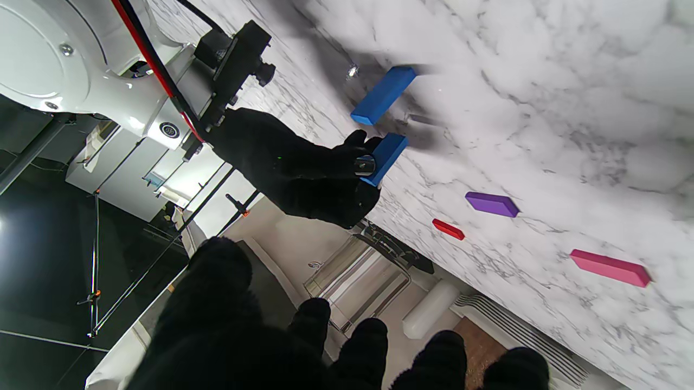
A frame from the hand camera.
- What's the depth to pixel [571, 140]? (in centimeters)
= 14.7
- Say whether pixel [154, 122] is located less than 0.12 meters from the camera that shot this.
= No.
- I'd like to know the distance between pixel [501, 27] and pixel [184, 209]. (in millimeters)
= 4241
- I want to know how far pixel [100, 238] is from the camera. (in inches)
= 148.2
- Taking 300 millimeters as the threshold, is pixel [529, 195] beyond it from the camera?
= No.
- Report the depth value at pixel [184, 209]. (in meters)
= 3.813
